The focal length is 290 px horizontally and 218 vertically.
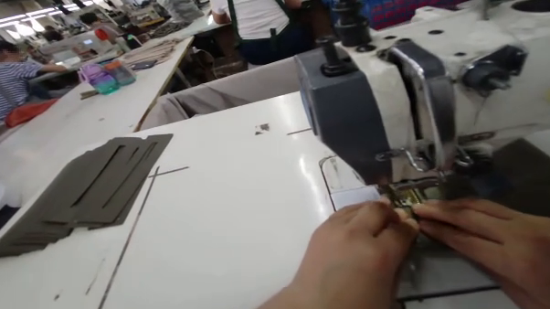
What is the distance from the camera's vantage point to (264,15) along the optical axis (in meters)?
1.182

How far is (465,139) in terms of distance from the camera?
18.0 centimetres

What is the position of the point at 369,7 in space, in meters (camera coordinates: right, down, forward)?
(0.420, -0.831, 1.078)

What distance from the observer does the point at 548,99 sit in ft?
0.475

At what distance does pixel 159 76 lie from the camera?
113.3 cm

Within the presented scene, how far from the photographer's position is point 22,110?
1.181 m

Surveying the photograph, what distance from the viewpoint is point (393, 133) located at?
0.166m

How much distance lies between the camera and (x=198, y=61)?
169.1cm

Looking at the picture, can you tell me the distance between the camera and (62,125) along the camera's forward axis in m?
1.024

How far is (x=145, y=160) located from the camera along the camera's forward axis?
0.516 metres
